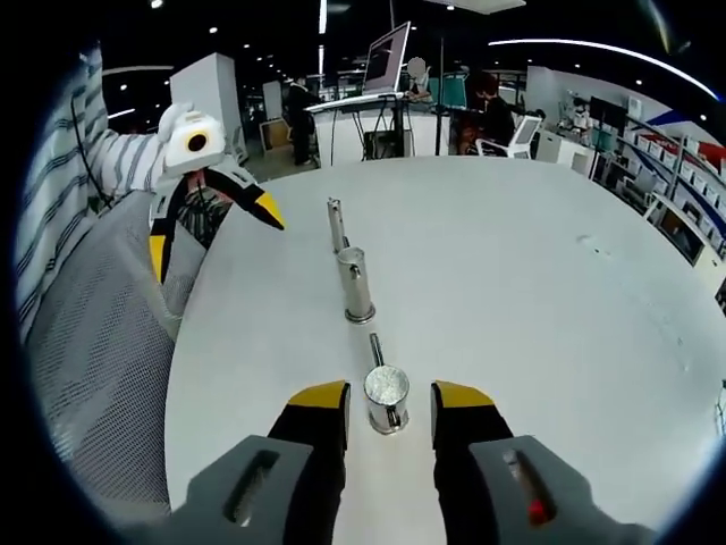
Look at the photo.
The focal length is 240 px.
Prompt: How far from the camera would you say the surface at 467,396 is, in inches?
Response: About 3.4 in from the camera.

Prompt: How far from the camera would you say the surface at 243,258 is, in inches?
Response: About 11.2 in from the camera.

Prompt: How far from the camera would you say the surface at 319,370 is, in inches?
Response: About 6.7 in from the camera.

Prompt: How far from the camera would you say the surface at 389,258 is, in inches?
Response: About 10.5 in from the camera.

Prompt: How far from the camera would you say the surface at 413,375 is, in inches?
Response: About 6.5 in from the camera.

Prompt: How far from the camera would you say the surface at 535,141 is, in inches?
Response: About 95.6 in from the camera.

